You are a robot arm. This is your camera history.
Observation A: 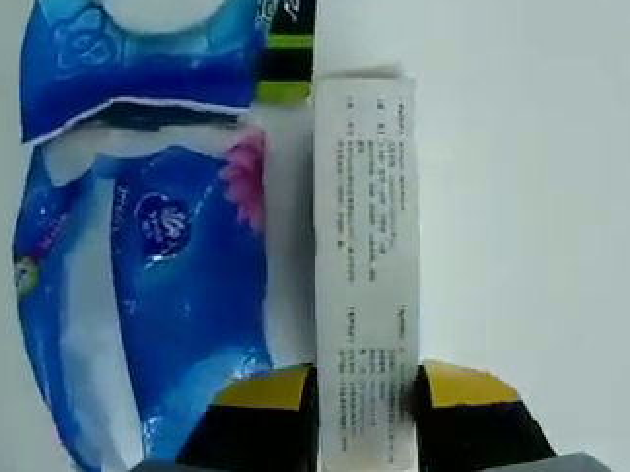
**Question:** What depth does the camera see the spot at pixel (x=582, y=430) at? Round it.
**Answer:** 18 centimetres.

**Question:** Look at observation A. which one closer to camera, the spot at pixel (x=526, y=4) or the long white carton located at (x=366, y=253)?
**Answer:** The long white carton located at (x=366, y=253).

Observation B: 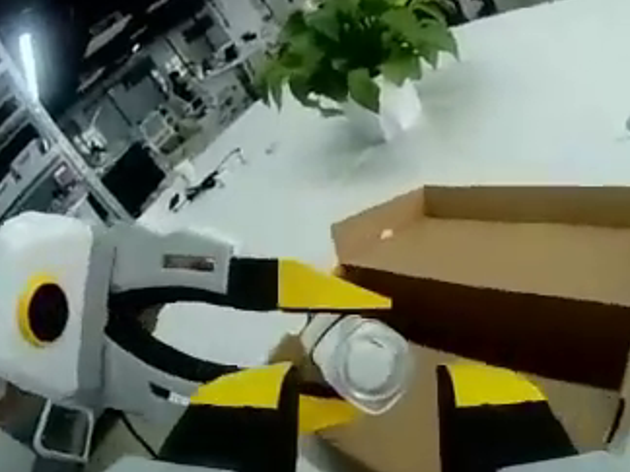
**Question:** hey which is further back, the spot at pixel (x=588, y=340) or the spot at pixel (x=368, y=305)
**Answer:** The spot at pixel (x=588, y=340).

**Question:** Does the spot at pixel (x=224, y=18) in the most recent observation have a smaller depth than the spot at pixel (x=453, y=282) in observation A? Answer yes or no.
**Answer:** No.

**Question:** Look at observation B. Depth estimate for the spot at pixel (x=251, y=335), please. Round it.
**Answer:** 58 centimetres.

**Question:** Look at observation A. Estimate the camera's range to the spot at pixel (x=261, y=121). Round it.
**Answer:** 16 centimetres.

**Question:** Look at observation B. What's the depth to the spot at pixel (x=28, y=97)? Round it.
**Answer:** 171 centimetres.

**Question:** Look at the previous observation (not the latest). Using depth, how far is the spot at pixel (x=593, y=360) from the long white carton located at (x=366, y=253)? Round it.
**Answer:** 16 centimetres.

